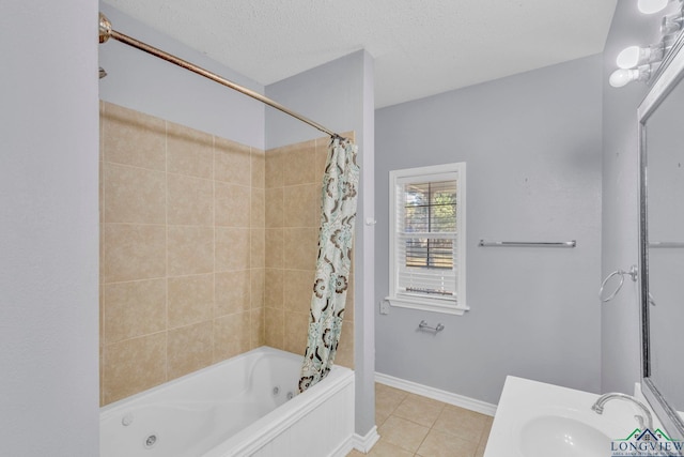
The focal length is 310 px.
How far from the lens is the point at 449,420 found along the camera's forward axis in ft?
7.66

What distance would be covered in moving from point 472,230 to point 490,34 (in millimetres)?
1334

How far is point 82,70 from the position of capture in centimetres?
63

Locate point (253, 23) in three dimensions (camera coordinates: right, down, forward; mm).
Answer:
(-514, -1197, 1813)

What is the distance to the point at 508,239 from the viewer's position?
7.63 feet

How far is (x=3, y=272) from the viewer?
0.50 metres

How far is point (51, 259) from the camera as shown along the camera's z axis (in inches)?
22.4

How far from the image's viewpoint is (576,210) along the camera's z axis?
82.8 inches

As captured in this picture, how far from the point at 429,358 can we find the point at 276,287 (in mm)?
1434

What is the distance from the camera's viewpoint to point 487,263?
241 centimetres

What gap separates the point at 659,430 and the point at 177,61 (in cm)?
199

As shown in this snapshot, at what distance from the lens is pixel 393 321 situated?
9.32 ft

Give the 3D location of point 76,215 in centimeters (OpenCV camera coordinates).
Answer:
(-52, -3, 61)

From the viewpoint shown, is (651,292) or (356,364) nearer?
(651,292)

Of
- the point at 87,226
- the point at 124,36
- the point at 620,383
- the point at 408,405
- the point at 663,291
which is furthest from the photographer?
the point at 408,405

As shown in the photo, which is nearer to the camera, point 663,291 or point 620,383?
point 663,291

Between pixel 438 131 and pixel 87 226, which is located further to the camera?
pixel 438 131

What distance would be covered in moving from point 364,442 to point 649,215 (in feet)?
6.38

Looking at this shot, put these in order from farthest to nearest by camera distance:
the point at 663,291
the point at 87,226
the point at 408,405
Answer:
the point at 408,405, the point at 663,291, the point at 87,226

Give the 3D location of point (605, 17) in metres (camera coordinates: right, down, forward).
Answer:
(1.46, -1.17, 1.72)

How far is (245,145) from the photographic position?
7.86 feet

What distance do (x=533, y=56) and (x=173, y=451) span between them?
10.9 ft

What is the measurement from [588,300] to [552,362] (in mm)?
499
